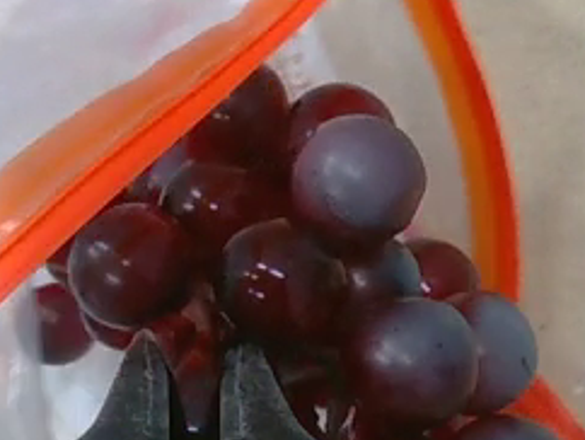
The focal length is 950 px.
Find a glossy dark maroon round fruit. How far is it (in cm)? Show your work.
Position in the image: (361, 175)
Edges: (315, 235), (398, 132)
Size in the image = √((398 − 315)² + (235 − 132)²) = 132 px
Real size ≈ 2.0 cm
Depth = focal length × real size / size in the image = 950 × 2.0 / 132 = 14.4 cm
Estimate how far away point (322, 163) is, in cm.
14.1
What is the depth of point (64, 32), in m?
0.30
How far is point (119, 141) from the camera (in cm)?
13.8
